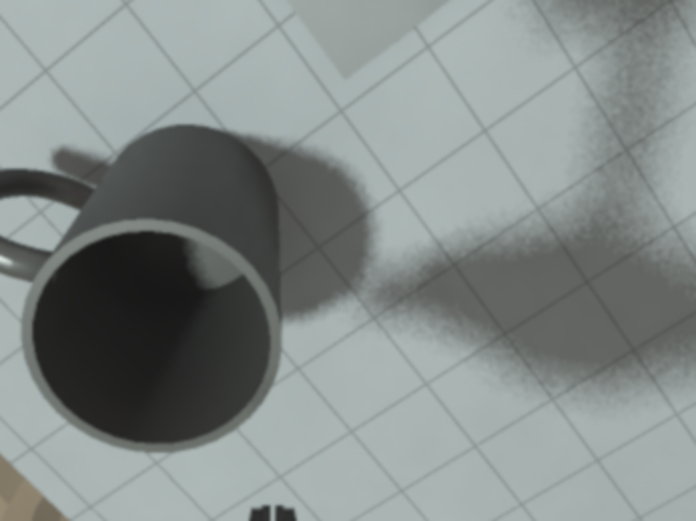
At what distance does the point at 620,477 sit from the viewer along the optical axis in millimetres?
391

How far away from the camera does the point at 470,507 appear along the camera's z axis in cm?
39.1

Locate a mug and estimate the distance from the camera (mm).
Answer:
(147,299), 319 mm

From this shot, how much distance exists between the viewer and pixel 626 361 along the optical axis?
370 mm

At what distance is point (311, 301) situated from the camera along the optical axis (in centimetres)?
34.8

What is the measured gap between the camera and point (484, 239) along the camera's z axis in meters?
0.34

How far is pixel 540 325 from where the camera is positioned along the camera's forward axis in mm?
360

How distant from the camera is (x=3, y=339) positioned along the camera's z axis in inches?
13.48
